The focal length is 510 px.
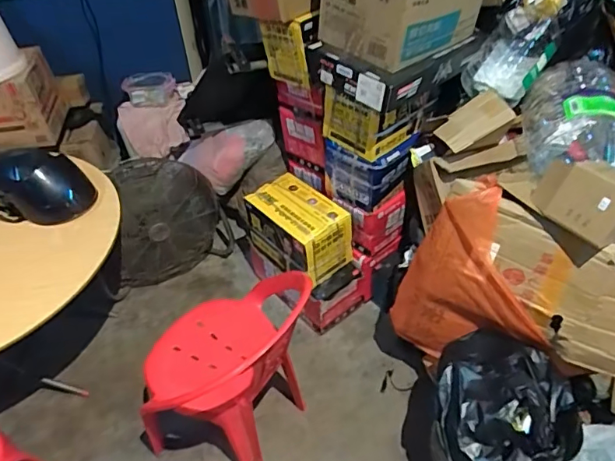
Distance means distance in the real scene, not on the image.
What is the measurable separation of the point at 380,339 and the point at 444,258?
61.2 cm

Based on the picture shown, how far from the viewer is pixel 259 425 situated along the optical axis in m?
1.571

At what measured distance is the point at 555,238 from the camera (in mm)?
1095

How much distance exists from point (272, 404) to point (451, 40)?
47.94 inches

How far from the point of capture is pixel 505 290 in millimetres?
1186

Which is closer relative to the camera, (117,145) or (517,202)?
(517,202)

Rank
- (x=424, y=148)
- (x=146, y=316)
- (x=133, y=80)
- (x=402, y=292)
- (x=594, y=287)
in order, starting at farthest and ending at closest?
(x=133, y=80) > (x=146, y=316) > (x=424, y=148) > (x=402, y=292) > (x=594, y=287)

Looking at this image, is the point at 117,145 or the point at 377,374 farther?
the point at 117,145

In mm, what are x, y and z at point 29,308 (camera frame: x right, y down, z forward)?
(-684, 193, 1254)

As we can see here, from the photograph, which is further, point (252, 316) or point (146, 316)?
point (146, 316)

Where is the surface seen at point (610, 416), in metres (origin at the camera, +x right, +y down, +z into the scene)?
(0.803, 0.492, 1.347)

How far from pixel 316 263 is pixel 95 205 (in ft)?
2.305

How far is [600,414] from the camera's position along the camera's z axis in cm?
136.2

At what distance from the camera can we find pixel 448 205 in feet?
3.864

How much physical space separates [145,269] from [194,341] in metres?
0.638

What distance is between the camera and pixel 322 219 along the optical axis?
1.643 metres

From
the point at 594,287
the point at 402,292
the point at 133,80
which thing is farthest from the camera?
the point at 133,80

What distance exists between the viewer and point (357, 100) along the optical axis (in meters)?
1.362

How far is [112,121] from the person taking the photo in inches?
84.38

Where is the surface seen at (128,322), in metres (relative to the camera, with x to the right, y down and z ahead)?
(-0.675, 0.347, 1.912)

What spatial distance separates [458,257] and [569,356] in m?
0.334

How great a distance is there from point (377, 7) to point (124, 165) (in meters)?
1.127

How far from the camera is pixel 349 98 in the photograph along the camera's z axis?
1.407 meters
